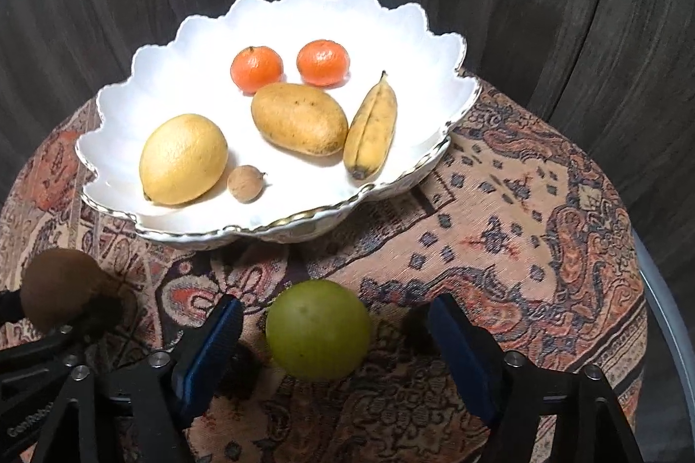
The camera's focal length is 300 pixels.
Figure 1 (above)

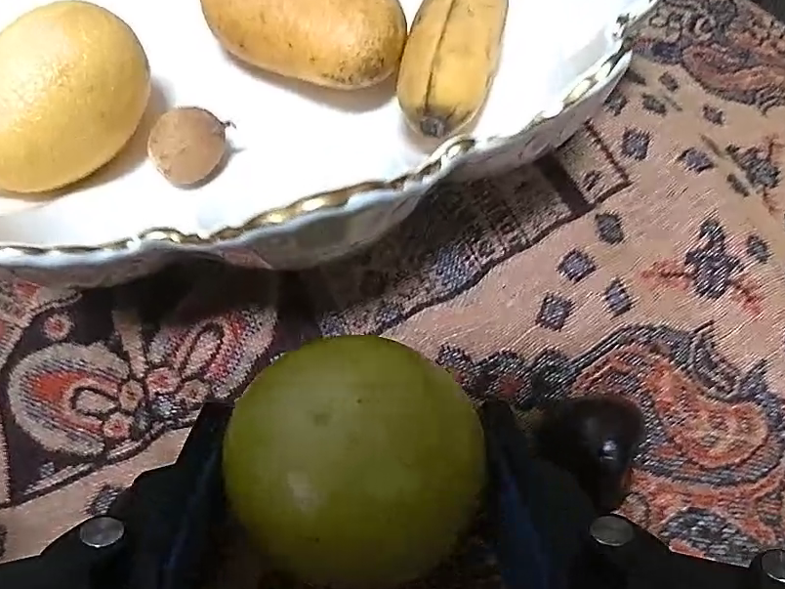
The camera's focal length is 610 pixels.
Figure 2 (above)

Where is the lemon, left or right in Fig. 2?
left
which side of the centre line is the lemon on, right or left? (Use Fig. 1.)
left
